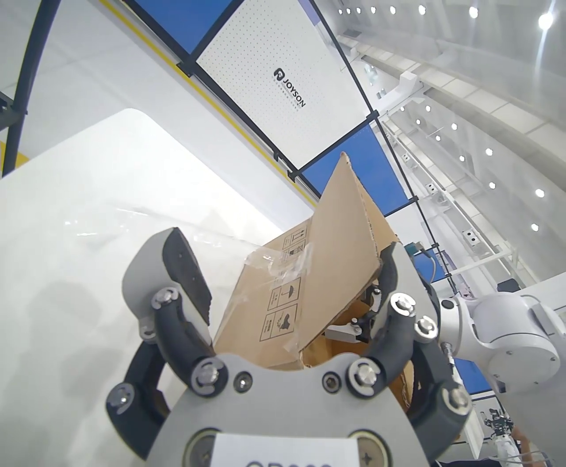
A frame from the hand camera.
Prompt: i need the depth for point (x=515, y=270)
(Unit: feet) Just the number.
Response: 18.2

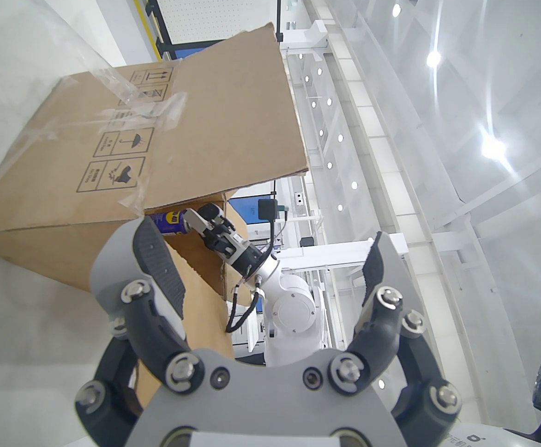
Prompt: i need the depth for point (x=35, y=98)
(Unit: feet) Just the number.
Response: 0.7

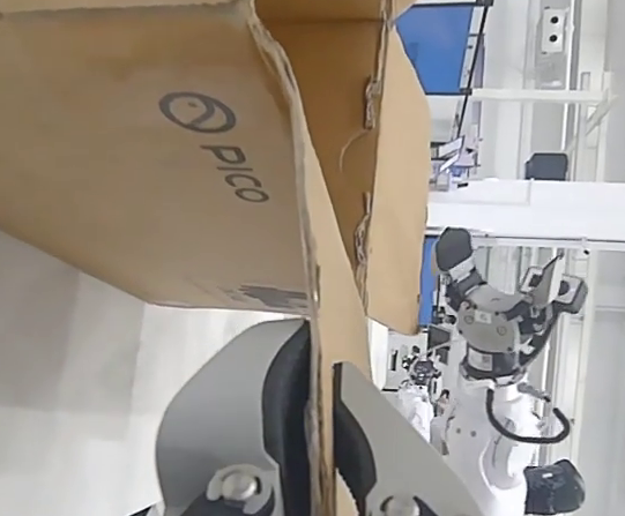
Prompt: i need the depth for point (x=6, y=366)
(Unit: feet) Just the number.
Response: 0.9

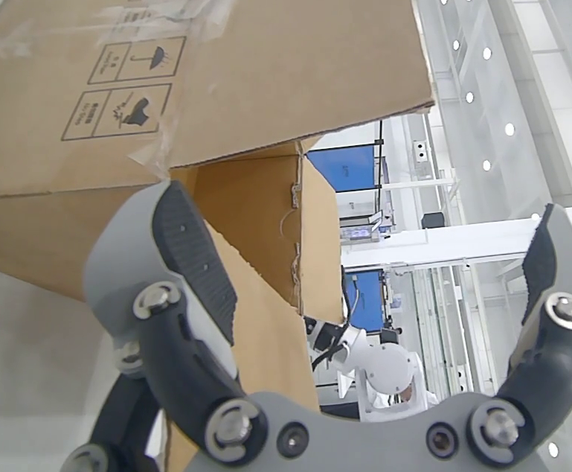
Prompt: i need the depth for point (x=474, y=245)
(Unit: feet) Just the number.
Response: 21.0

